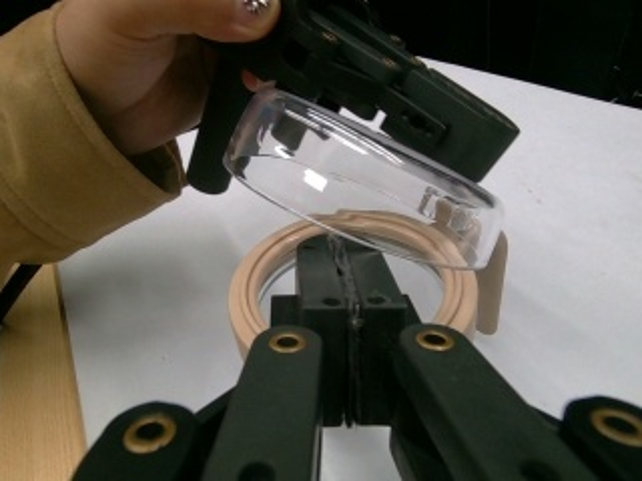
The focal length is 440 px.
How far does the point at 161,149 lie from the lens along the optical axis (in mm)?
222

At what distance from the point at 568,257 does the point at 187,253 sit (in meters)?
0.250

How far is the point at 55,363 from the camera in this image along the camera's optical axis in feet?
0.799

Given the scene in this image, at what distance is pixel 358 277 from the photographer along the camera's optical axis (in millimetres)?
89

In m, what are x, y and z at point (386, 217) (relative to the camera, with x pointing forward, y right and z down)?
(0.099, 0.014, -0.005)

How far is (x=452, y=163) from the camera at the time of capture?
0.147 m

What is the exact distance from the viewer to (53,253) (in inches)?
8.34

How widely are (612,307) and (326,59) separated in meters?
0.205

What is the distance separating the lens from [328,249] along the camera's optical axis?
10.5 cm

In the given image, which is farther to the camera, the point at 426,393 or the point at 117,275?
the point at 117,275

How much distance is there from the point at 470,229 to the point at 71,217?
174mm

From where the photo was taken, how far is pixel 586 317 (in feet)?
0.773

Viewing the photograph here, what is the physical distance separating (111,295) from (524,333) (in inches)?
9.87

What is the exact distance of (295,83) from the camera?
0.150 m

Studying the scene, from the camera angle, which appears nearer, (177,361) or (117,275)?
(177,361)

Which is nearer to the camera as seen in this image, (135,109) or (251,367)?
(251,367)

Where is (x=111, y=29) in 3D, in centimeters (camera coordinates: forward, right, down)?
(15.3, -7.6, -7.7)
